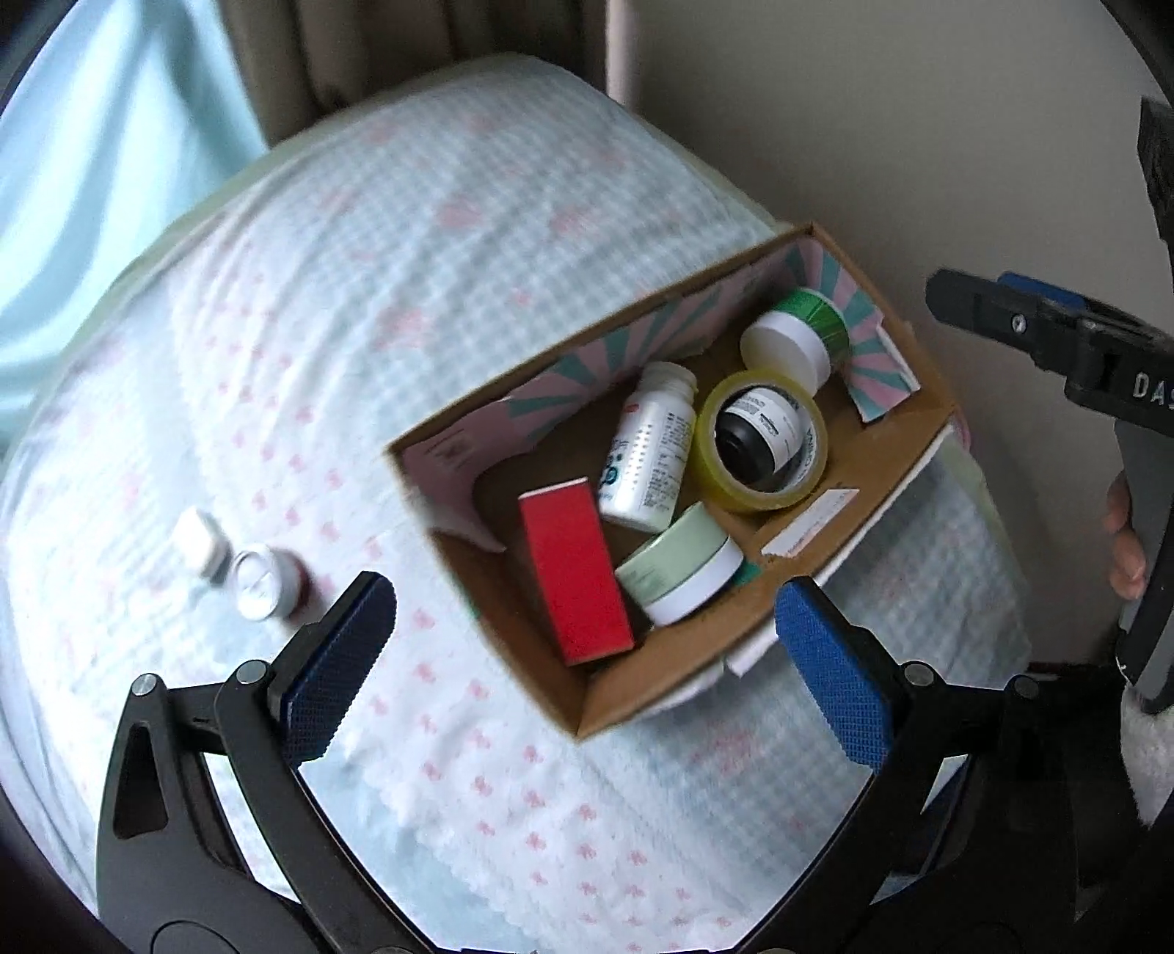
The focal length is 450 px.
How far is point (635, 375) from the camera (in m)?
0.314
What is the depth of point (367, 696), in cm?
26.0
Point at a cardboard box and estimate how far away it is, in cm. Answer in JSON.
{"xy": [470, 459], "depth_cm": 26.9}
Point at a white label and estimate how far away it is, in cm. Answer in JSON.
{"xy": [789, 544], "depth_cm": 24.0}
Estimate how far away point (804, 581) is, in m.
0.102
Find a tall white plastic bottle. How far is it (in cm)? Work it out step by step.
Pixel: (650, 448)
Edges: (615, 437), (687, 454)
Apparent span = sqrt((687 - 615)**2 + (454 - 437)**2) = 74 px
Physical span ~ 4.6 cm
Distance from the camera = focal length * physical span / apparent span = 450 * 4.6 / 74 = 28.0 cm
